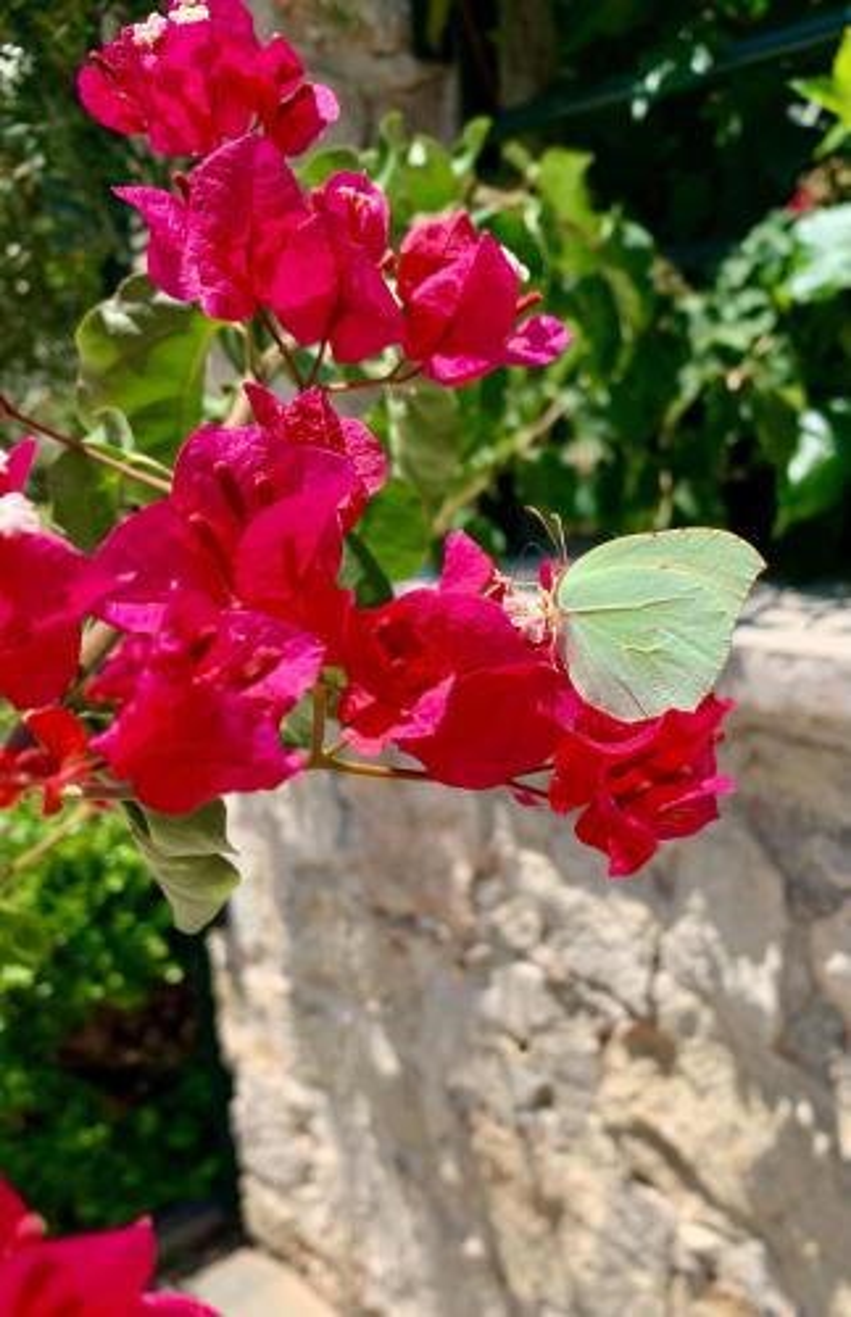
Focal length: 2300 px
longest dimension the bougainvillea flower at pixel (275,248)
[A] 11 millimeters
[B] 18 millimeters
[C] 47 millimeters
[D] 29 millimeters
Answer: C
